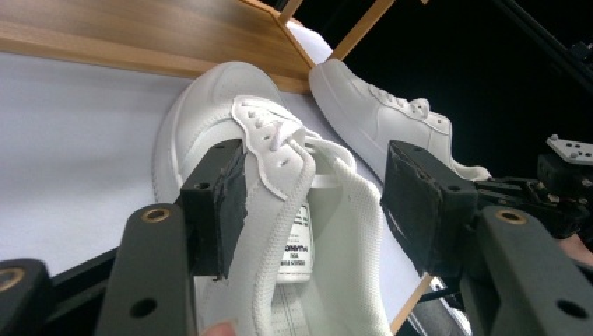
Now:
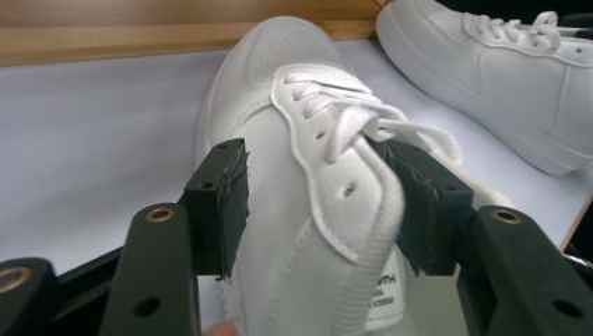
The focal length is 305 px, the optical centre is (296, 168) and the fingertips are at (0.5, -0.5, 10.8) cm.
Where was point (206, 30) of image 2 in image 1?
[174, 59]
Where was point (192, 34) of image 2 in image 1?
[162, 60]
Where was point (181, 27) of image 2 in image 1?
[153, 52]
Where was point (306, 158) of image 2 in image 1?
[257, 149]
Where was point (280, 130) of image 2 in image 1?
[237, 135]
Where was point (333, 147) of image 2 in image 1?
[275, 143]
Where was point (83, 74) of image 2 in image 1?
[61, 71]
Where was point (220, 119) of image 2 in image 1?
[187, 124]
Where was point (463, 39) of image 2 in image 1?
[368, 95]
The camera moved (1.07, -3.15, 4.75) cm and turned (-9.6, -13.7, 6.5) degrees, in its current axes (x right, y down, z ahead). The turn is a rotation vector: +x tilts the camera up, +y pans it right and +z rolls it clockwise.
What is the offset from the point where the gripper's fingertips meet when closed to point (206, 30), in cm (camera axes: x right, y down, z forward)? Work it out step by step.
Same point in image 1: (174, 59)
Lens distortion: small
Without the rotation = (174, 59) rotated by (9.6, 13.7, -6.5) degrees = (233, 18)
Disparity in x = 233 − 206 = 27 px
Pixels from centre = 233 − 296 = -63 px
Depth = (focal length × move right − pixels from centre × move ahead) ÷ disparity = (305 × 1.07 − (-63) × 4.75) ÷ 27 = (326.35 − (-299.25)) ÷ 27 = 625.6 ÷ 27 = 23.2 cm
Right of the camera ≈ -6.9 cm
Down from the camera ≈ -10.6 cm
Offset = (right, down, depth) − fingertips = (-6.9, -10.6, 23.2) − (0.5, -0.5, 10.8) = (-7.4, -10.1, 12.4) cm
Between the fingers? no
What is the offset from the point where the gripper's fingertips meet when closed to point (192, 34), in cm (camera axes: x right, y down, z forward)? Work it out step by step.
Same point in image 1: (162, 60)
Lens distortion: small
Without the rotation = (162, 60) rotated by (9.6, 13.7, -6.5) degrees = (222, 22)
Disparity in x = 222 − 192 = 30 px
Pixels from centre = 222 − 296 = -74 px
Depth = (focal length × move right − pixels from centre × move ahead) ÷ disparity = (305 × 1.07 − (-74) × 4.75) ÷ 30 = (326.35 − (-351.5)) ÷ 30 = 677.85 ÷ 30 = 22.6 cm
Right of the camera = (x − centre x) × depth ÷ focal length = (192 − 296) × 22.6 ÷ 305 = -7.7 cm
Down from the camera = (y − centre y) × depth ÷ focal length = (34 − 168) × 22.6 ÷ 305 = -9.9 cm
Offset = (right, down, depth) − fingertips = (-7.7, -9.9, 22.6) − (0.5, -0.5, 10.8) = (-8.2, -9.4, 11.8) cm
Between the fingers? no
